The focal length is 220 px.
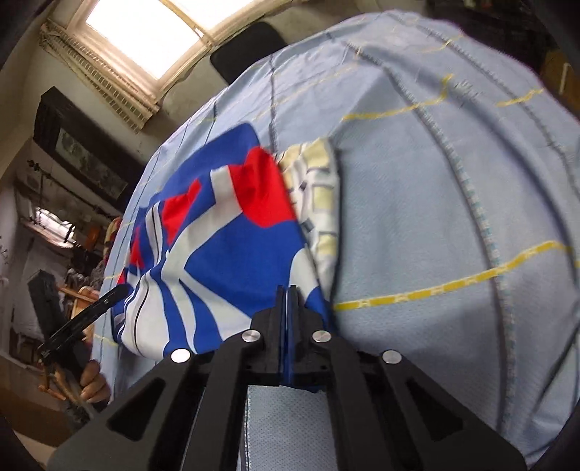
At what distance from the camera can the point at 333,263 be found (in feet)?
0.40

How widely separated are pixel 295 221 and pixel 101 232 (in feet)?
10.01

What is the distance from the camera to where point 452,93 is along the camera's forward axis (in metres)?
0.12

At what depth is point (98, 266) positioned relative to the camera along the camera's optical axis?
192.1 cm

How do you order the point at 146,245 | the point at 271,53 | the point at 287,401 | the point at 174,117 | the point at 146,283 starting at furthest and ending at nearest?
the point at 174,117 → the point at 271,53 → the point at 146,245 → the point at 146,283 → the point at 287,401

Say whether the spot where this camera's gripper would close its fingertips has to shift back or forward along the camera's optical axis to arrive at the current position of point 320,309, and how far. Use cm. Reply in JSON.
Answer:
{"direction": "back", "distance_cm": 2.1}

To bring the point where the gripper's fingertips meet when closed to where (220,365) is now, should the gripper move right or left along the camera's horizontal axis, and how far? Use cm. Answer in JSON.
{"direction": "left", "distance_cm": 2.3}

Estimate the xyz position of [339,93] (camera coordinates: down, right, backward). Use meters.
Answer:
(-0.170, 0.062, -0.218)

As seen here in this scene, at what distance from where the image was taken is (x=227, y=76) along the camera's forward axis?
1037 millimetres

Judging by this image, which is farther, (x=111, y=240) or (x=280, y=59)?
(x=111, y=240)

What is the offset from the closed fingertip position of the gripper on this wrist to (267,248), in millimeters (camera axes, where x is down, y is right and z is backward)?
(-30, -14, -14)

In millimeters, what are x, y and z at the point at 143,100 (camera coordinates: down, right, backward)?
(-876, -912, -996)

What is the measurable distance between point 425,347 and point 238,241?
0.13 m

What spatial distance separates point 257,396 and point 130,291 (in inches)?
8.56

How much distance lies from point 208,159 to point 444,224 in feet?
0.71

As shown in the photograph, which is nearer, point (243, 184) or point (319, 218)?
point (319, 218)

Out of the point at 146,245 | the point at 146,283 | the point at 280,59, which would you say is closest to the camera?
the point at 146,283

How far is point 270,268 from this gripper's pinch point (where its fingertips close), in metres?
0.02

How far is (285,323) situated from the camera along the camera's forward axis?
3.75 inches

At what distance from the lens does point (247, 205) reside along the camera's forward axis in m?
0.17

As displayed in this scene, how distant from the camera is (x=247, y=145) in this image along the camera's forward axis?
201 mm

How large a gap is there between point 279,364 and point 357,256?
0.08 meters

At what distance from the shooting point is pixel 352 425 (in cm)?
3.9

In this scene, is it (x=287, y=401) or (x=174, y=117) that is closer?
(x=287, y=401)

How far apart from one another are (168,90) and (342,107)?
1490 mm

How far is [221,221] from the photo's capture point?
163 mm

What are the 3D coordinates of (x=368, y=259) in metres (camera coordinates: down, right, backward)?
(0.012, 0.046, -0.122)
